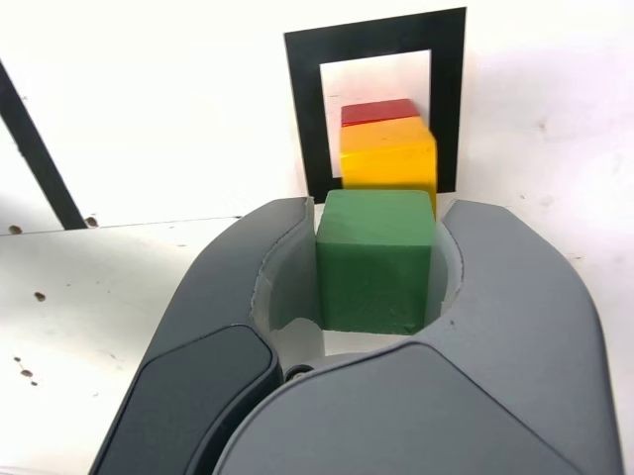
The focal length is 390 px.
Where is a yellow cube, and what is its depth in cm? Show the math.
Location: (388, 156)
Edges: (340, 164), (436, 164)
Size in pixels = 436 - 340 = 96 px
Actual size ~ 4.0 cm
Depth = focal length * actual size / size in pixels = 390 * 4.0 / 96 = 16.2 cm
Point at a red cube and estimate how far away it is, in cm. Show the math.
Location: (378, 111)
Edges: (341, 116), (415, 106)
Size in pixels = sqrt((415 - 341)**2 + (116 - 106)**2) = 75 px
Actual size ~ 4.1 cm
Depth = focal length * actual size / size in pixels = 390 * 4.1 / 75 = 21.3 cm
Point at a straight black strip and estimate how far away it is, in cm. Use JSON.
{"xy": [36, 150], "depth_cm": 25.9}
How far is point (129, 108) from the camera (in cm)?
24.0
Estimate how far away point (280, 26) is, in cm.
21.0
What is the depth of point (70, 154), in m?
0.259
